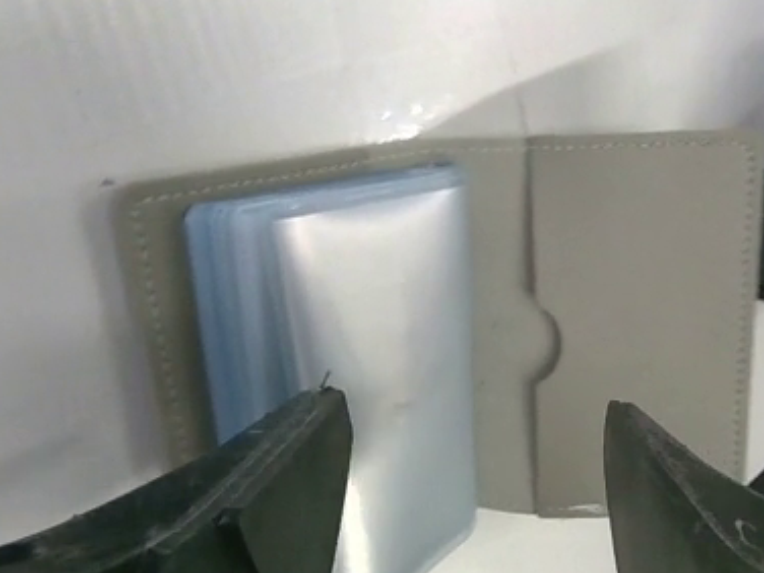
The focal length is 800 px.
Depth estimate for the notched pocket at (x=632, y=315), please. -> 20.3 cm
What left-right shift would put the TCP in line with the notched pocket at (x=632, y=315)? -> 3.8 cm right
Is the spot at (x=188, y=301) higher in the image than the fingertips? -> yes
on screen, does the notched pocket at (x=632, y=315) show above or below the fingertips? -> above
